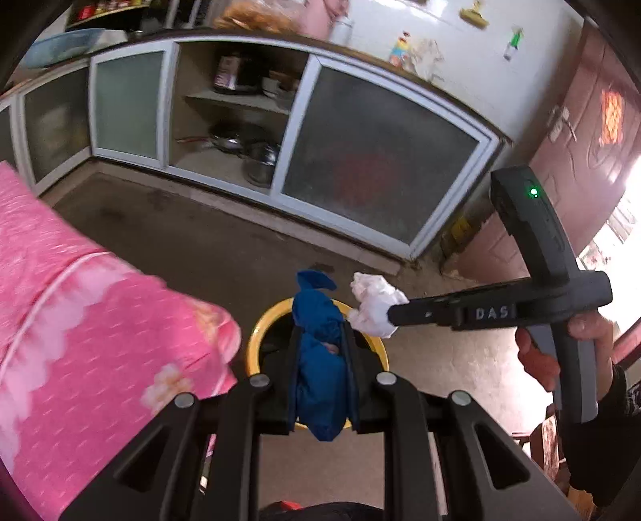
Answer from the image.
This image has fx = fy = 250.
### what depth is pixel [380, 306] at
Answer in inches. Digits only.
8.3

### Okay, pixel [392, 367] versus pixel [436, 103]: which one's closer to the camera?
pixel [436, 103]

### What's the camera's distance to pixel [492, 220] (inches)? Digits only.
35.2

### How far away does pixel [515, 318] sit from the point where this was shot (inches)? Digits only.
4.2

### How much distance separates the camera from pixel [479, 346] (inches)? Digits only.
37.8

### Let me know the depth of pixel [291, 454]. Answer in inches. Digits only.
19.7

### How far is pixel [291, 454] away from pixel [479, 346] (inches)? Digits only.
37.7

